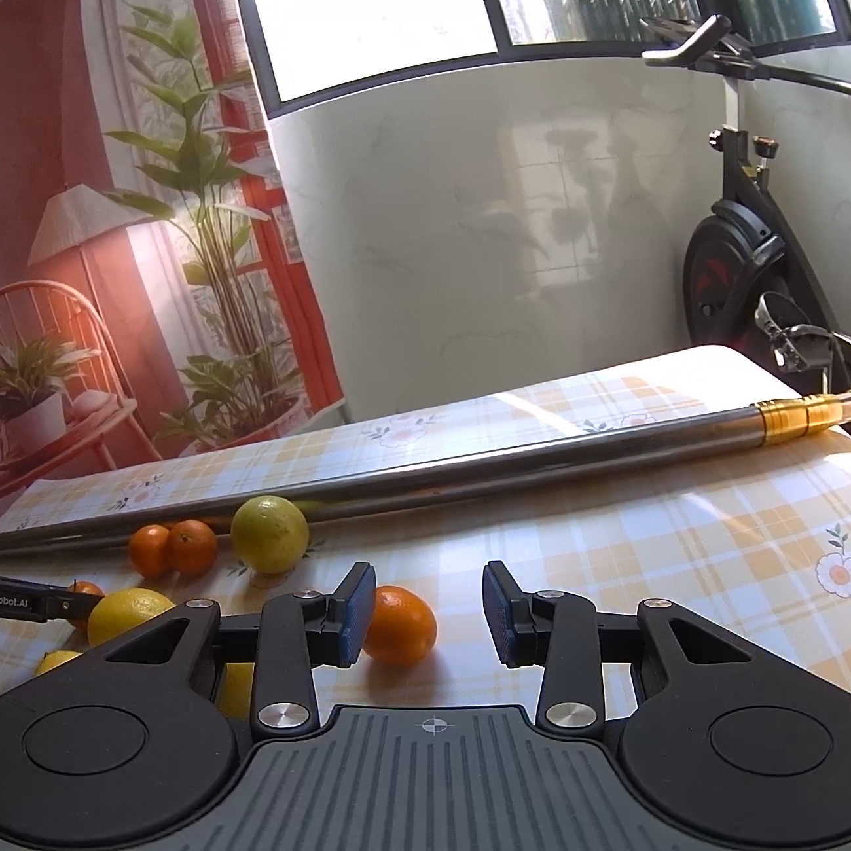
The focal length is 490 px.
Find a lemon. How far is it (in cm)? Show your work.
Pixel: (271, 530)
Opposite edges: (269, 495), (269, 573)
Span in the image = 573 - 495 = 78 px
Physical span ≈ 4.7 cm
Depth = focal length × physical span / span in the image = 490 × 4.7 / 78 = 29.5 cm
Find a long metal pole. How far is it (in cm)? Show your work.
Pixel: (688, 438)
Opposite edges: (448, 458), (456, 501)
Span in the image = √((456 - 448)² + (501 - 458)²) = 44 px
Physical span ≈ 2.7 cm
Depth = focal length × physical span / span in the image = 490 × 2.7 / 44 = 30.1 cm
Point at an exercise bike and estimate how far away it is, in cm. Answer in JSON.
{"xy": [747, 249], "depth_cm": 79.4}
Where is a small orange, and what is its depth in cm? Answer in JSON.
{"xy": [402, 633], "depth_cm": 20.2}
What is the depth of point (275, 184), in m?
0.978
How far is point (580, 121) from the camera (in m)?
1.047
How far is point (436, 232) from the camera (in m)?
1.234
